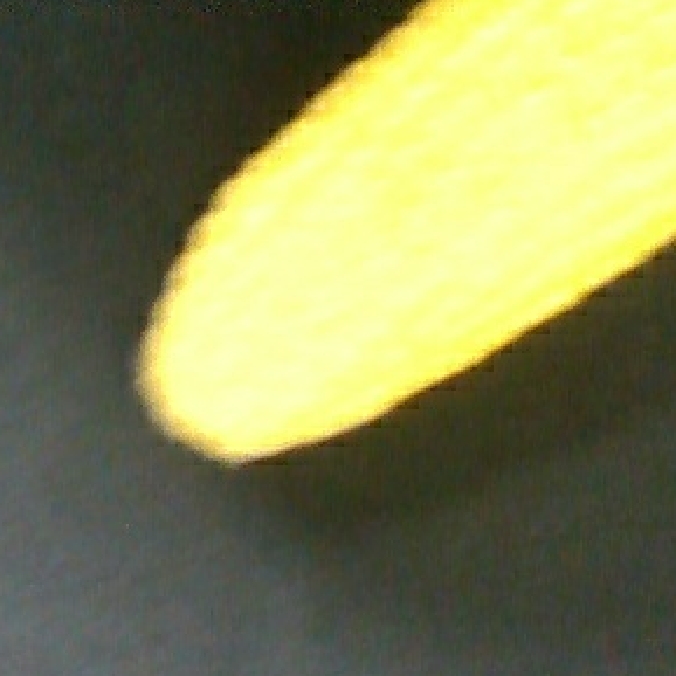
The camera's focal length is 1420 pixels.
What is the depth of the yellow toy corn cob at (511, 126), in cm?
14.8
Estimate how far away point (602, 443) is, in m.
0.168
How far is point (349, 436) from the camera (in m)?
0.168
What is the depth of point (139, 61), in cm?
16.9
